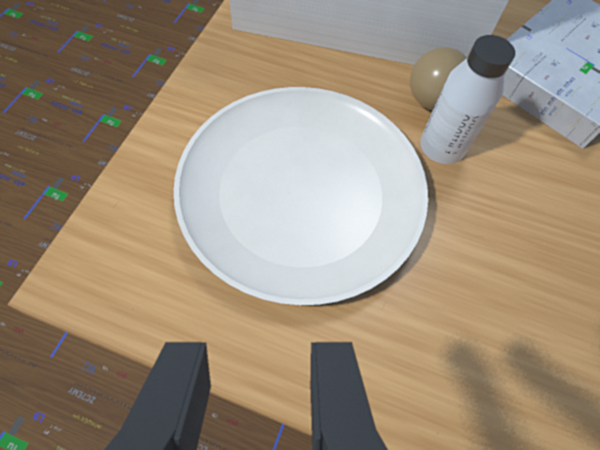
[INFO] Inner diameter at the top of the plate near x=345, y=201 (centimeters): 20.1
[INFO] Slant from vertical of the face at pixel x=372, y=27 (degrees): 0
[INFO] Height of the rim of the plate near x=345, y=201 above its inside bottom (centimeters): 1.5
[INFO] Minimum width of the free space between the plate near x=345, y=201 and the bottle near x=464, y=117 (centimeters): 1.9
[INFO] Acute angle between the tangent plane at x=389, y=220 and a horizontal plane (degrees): 20
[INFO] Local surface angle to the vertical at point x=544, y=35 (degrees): 90
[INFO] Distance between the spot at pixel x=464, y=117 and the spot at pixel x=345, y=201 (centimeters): 11.5
